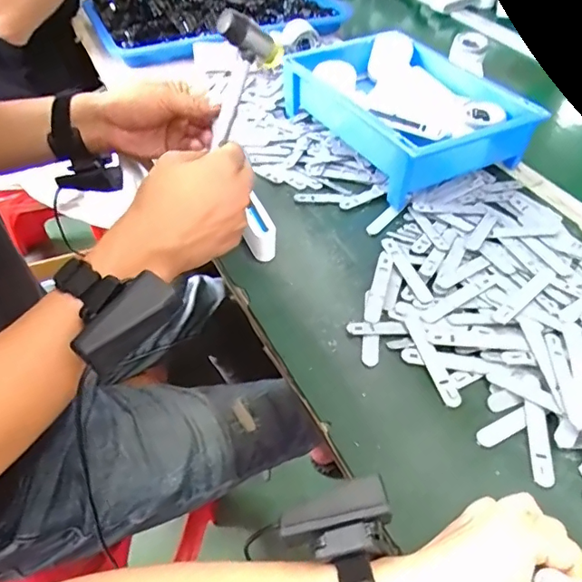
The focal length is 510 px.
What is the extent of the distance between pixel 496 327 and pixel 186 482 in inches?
14.61

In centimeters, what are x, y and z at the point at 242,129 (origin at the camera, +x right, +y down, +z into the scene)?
(-7.0, -23.5, 73.8)

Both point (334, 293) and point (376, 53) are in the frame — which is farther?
point (376, 53)

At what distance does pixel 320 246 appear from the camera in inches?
22.69

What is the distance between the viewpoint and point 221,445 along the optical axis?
2.066ft

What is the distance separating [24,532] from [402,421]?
0.392 meters

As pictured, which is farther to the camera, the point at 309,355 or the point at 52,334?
the point at 309,355

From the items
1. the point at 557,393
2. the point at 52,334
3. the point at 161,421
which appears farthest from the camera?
the point at 161,421

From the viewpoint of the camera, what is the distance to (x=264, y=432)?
666mm

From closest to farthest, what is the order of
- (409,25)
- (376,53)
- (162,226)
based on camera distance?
(162,226)
(376,53)
(409,25)

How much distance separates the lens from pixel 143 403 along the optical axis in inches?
24.54

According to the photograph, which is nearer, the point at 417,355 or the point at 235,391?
the point at 417,355

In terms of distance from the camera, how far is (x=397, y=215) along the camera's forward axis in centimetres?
61.3

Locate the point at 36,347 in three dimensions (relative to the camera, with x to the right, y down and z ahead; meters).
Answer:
(-0.163, 0.036, 0.325)

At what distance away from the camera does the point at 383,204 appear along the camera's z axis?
629 millimetres

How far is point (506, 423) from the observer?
416mm

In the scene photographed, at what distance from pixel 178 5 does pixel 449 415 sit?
0.983 m

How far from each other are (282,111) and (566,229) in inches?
17.32

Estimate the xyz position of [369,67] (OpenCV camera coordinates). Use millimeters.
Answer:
(121, -346, 787)

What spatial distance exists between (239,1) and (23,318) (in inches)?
39.63

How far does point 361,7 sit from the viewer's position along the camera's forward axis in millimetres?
1340

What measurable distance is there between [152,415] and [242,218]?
1.025ft

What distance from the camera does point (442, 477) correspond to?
390mm
